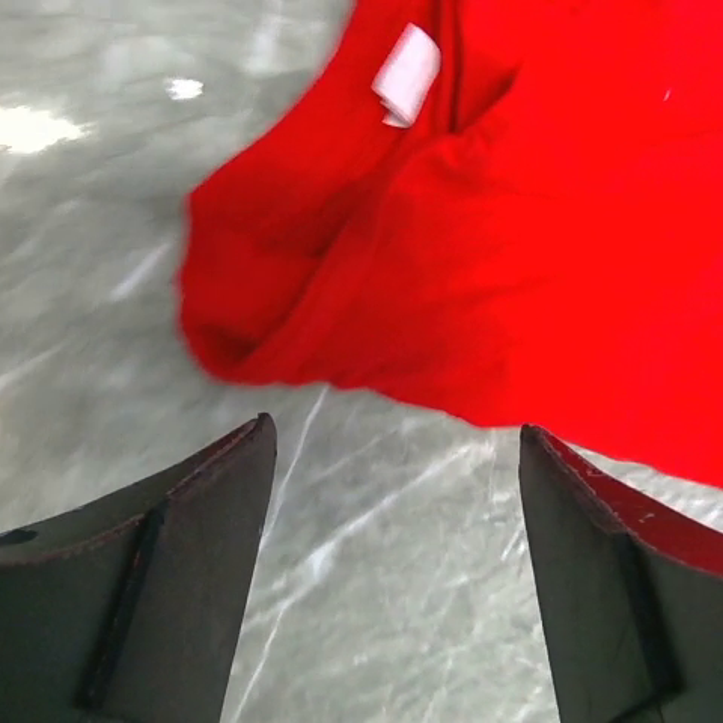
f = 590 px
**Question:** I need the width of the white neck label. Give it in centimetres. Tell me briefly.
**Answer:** Approximately 1.7cm.

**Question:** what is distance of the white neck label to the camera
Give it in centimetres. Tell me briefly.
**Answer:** About 19.2cm from the camera.

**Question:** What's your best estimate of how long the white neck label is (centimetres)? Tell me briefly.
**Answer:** Roughly 3.0cm at its longest.

